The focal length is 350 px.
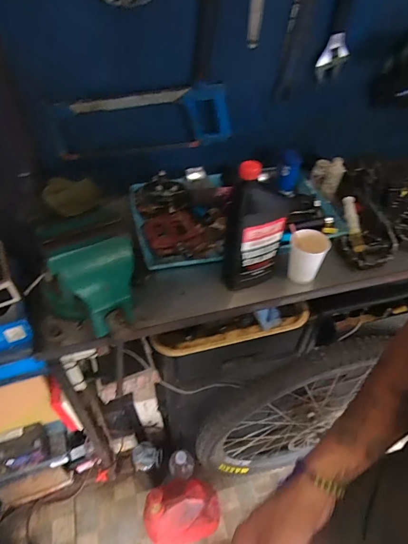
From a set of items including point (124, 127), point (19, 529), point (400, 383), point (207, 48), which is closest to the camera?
point (400, 383)

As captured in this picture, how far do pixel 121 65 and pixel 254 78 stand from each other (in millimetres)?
283

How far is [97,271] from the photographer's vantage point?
51.2cm

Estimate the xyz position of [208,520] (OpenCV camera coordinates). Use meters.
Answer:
(0.013, 0.740, 1.057)

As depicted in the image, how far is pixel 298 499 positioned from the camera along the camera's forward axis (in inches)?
14.47

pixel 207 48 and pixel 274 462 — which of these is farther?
pixel 274 462

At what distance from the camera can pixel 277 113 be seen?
33.87 inches

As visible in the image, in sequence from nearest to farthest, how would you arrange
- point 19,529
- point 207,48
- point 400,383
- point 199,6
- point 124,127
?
point 400,383 → point 199,6 → point 207,48 → point 124,127 → point 19,529

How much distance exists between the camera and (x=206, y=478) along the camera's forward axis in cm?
122.5

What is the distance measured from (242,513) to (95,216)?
1.16 m

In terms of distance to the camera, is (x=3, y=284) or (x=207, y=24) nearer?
(x=207, y=24)

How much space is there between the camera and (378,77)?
82.6 cm

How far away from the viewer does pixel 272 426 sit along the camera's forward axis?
3.355 feet

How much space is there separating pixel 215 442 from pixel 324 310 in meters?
0.45

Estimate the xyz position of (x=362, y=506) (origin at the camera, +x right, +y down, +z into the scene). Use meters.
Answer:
(0.206, 0.305, 0.460)

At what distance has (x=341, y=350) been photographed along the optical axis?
0.82m

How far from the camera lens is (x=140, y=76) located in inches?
27.10

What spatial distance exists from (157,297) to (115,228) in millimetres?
198

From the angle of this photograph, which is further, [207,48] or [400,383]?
[207,48]

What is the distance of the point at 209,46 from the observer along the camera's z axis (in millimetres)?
661

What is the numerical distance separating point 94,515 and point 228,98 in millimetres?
1396

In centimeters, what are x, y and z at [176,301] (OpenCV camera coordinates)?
(-5.4, 5.7, 69.3)
